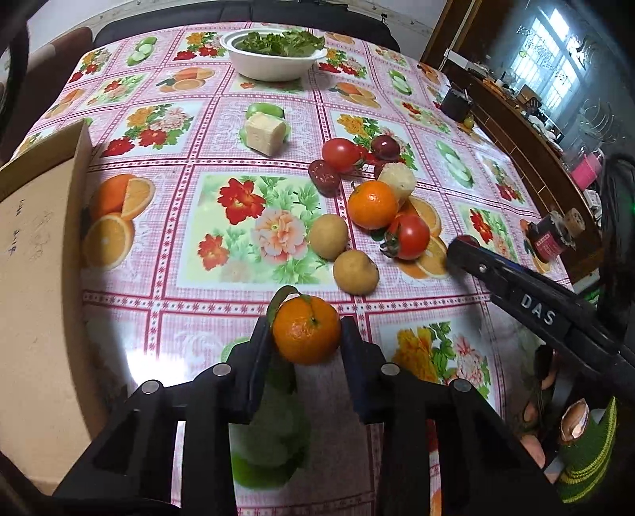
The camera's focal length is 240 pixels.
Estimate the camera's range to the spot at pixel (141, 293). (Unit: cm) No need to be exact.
Its depth is about 12 centimetres.
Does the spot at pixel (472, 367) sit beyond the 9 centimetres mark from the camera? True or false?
True
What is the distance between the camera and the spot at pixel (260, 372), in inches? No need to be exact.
The camera is 3 inches from the spot at pixel (260, 372).
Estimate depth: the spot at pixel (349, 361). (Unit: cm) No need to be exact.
9 centimetres from the camera.
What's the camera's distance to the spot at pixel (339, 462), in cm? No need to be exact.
Its depth is about 10 centimetres.
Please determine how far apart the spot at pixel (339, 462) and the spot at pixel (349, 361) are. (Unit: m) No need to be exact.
Somewhere around 0.07 metres.
